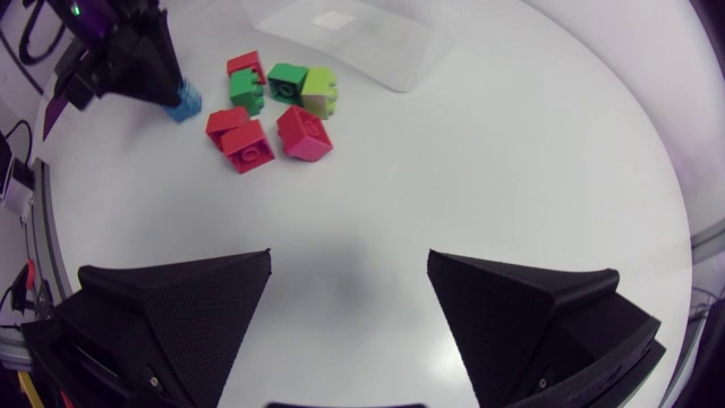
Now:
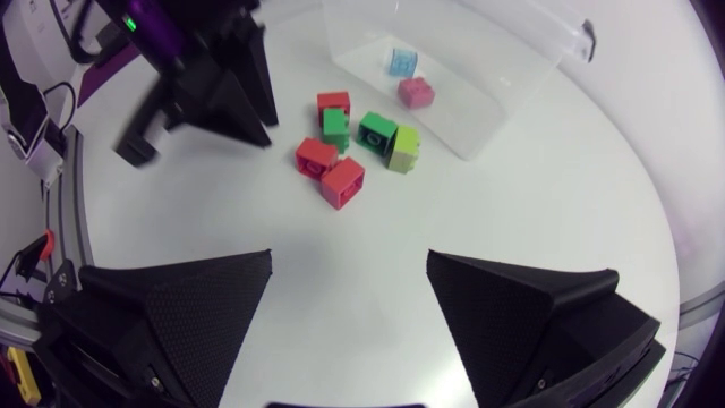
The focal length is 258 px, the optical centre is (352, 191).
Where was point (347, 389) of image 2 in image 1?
[294, 370]
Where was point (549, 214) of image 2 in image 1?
[517, 138]
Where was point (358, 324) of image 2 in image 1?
[291, 295]
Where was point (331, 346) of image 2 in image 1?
[267, 322]
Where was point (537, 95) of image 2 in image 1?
[486, 19]
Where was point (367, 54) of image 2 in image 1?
[287, 13]
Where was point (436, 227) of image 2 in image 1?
[369, 170]
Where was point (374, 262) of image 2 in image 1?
[299, 221]
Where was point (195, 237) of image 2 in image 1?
[136, 232]
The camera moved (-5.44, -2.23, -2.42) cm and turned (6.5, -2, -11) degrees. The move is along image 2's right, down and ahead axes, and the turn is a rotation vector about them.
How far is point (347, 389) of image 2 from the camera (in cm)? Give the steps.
Same point in image 1: (294, 370)
Lens distortion: too large to triangulate
Estimated depth ≈ 15.2 cm
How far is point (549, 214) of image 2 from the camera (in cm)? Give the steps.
Same point in image 1: (517, 138)
Lens distortion: too large to triangulate
Estimated depth ≈ 23.0 cm
